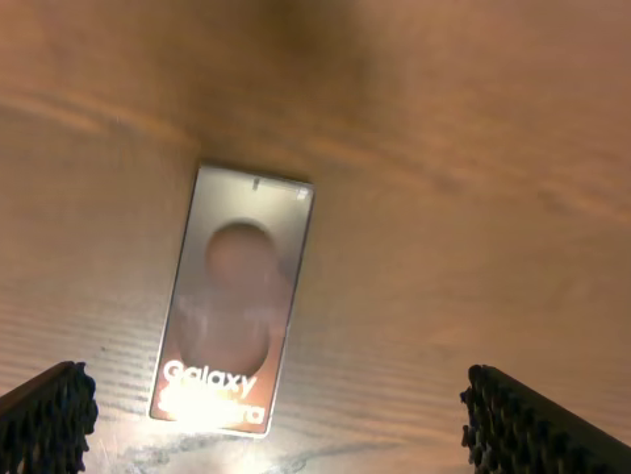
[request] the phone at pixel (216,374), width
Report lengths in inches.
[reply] 2.9 inches.
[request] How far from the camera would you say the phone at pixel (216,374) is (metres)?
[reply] 0.268 metres.
